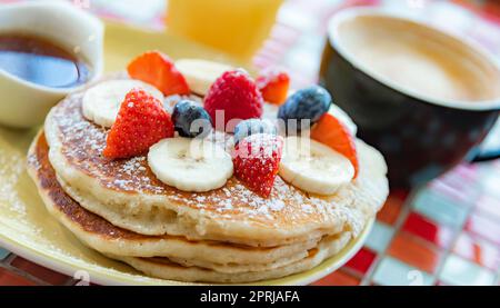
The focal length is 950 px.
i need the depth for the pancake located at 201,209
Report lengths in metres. 0.321 metres
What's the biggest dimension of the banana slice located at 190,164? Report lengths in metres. 0.030 metres
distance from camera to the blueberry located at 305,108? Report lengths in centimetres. 36.9 centimetres
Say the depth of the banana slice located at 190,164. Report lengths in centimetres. 33.8 centimetres
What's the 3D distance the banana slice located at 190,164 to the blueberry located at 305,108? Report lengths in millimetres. 57 millimetres
